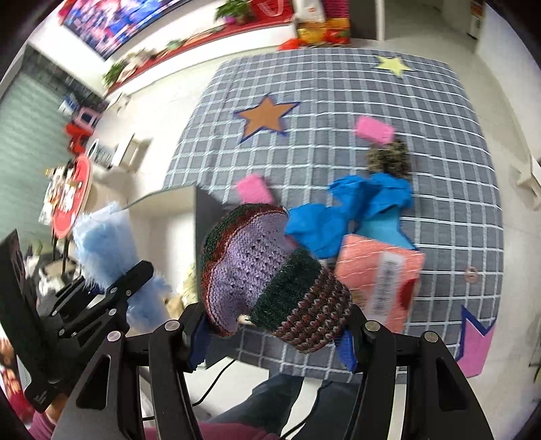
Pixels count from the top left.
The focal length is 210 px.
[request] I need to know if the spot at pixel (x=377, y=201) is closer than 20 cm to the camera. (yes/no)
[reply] No.
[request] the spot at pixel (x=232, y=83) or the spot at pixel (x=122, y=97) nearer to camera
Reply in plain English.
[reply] The spot at pixel (x=232, y=83), it seems.
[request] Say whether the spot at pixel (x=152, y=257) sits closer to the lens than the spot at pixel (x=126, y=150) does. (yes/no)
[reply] Yes.
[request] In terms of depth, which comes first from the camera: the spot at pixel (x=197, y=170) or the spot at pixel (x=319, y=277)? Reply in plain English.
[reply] The spot at pixel (x=319, y=277), I think.
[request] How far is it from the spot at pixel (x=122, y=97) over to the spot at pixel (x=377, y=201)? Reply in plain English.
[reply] Close to 310.4 cm.
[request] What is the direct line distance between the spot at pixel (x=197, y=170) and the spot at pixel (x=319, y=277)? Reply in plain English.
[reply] That's roughly 41.9 cm.
